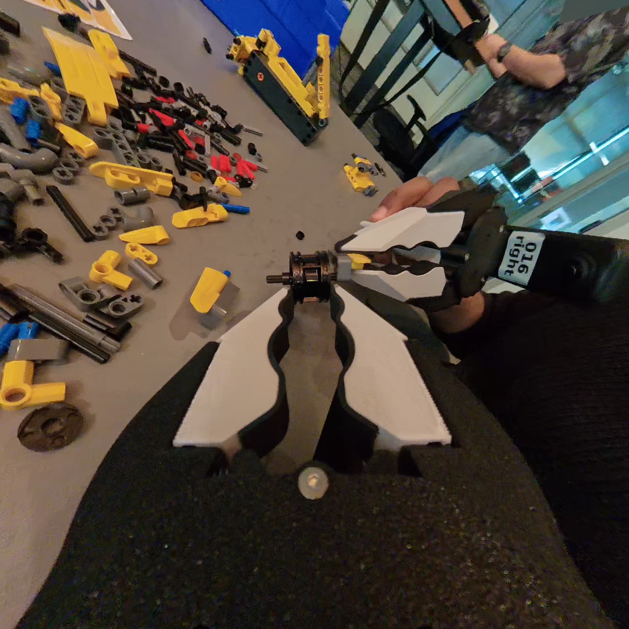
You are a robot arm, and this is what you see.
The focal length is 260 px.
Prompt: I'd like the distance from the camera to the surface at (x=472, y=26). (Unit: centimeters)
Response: 107.5 cm

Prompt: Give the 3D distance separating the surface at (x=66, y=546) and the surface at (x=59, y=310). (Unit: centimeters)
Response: 9.5 cm

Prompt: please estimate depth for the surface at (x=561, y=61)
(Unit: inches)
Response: 42.2 in

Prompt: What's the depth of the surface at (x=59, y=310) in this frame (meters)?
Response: 0.107 m

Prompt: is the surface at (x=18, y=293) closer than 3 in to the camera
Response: nope

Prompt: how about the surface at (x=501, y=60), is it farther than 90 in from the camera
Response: nope

